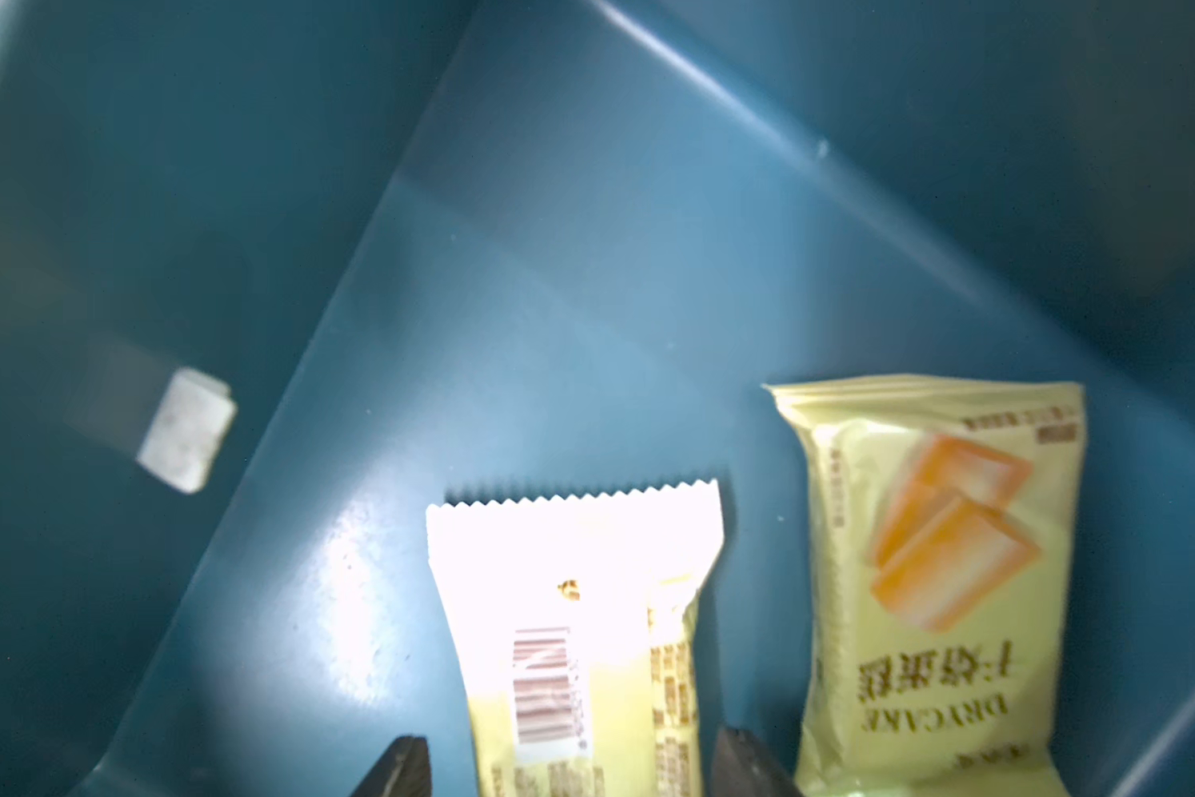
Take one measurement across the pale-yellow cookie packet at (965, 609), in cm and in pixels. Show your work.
True size ≈ 4.7 cm
Opposite edges: (815, 620), (1065, 602)
Size in the image = sqrt((1065 - 815)^2 + (620 - 602)^2) = 251 px
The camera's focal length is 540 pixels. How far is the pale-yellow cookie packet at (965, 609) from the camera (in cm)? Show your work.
Depth = focal length * true size / size in the image = 540 * 4.7 / 251 = 10.1 cm
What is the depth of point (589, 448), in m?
0.113
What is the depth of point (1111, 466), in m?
0.114
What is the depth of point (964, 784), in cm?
10.8
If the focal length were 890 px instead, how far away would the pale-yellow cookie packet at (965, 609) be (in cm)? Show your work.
Depth = focal length * true size / size in the image = 890 * 4.7 / 251 = 16.7 cm
